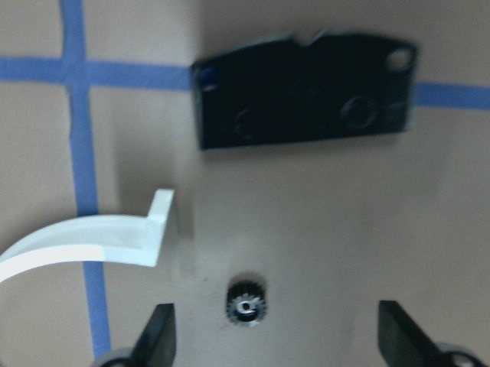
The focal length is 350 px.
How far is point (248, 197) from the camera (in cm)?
16.8
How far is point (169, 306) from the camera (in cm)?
14.3
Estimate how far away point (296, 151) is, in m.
0.161
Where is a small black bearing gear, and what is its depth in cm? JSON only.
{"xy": [246, 300], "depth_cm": 18.2}
